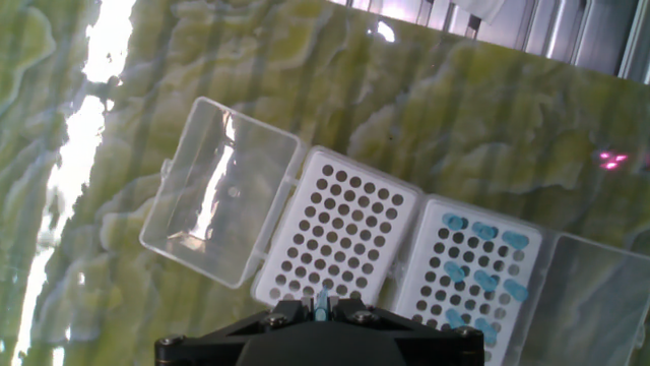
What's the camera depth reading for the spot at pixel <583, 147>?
36.6 cm

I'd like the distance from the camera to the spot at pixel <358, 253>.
32.2 cm

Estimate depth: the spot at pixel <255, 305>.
37.9 cm

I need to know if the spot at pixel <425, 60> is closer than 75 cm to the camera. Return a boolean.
True

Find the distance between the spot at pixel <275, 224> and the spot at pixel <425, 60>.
17.8 cm

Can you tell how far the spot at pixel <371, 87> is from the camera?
36.9 cm

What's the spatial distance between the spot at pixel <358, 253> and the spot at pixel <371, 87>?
13.5 cm

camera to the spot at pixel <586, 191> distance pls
36.7 cm

